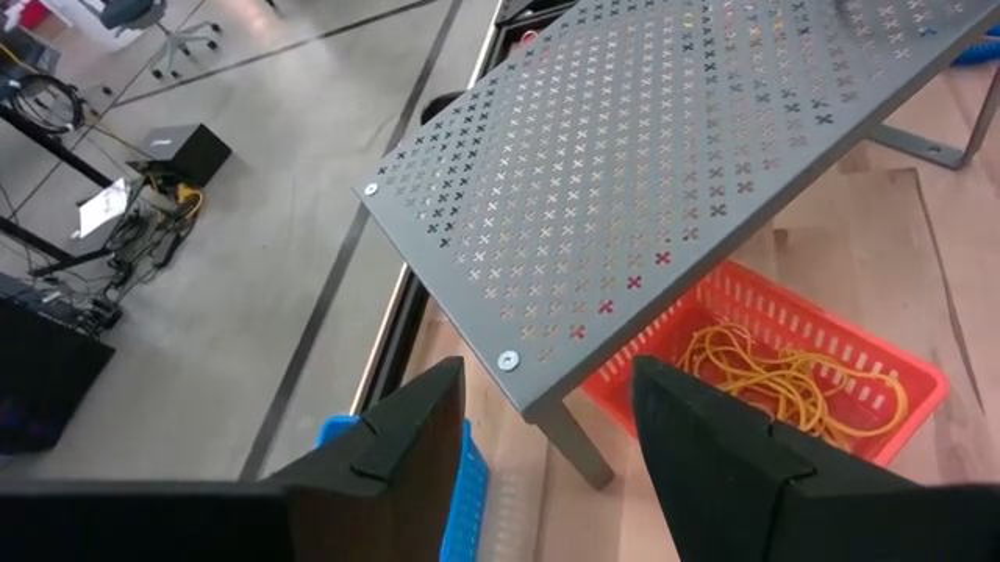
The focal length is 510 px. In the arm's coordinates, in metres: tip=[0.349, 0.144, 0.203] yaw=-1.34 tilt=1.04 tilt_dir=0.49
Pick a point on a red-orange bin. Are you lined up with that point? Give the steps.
Red-orange bin: at (782, 352)
Spot straight below the gripper: (631, 472)
Error right in the image ≈ 0.072 m
Error up in the image ≈ 0.090 m
Image right, in the arm's axes = (cos(yaw), sin(yaw)) = (cos(-1.34), sin(-1.34)) = (0.229, -0.973)
Image up, in the arm's axes = (-sin(yaw), cos(yaw)) = (0.973, 0.229)
Move = error right · image right + error up · image up = 0.072 · (0.229, -0.973) + 0.090 · (0.973, 0.229) = (0.104, -0.049) m
New position = tip + move = (0.349, 0.144) + (0.104, -0.049) = (0.453, 0.095) m
Distance to move = √(0.104² + (-0.049)²) = 0.115 m
Lined up (within 0.02 m)? 0.115 ≥ 0.02, so no
